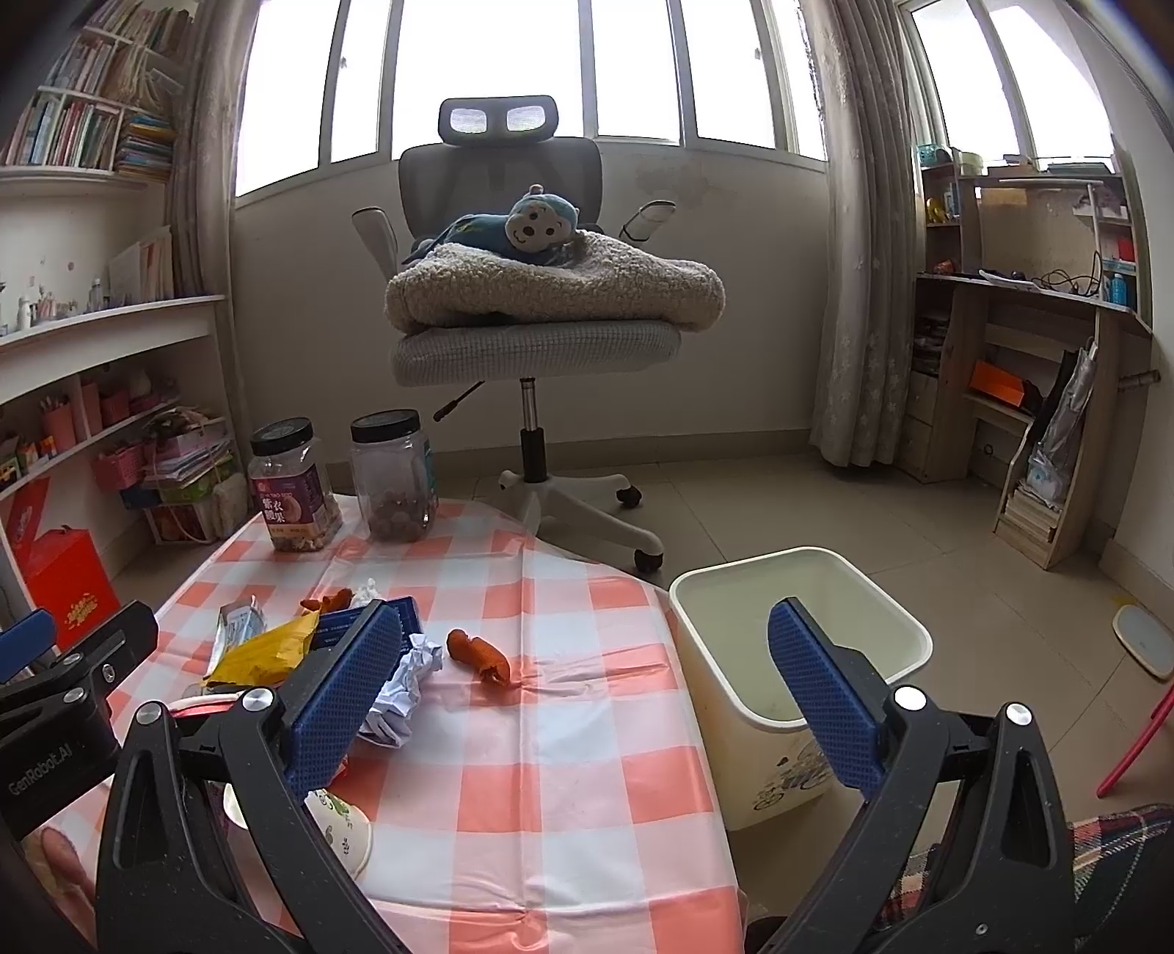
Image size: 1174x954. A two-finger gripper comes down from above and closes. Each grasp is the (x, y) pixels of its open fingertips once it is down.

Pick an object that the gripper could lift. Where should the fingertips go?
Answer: [[462, 677], [504, 649]]

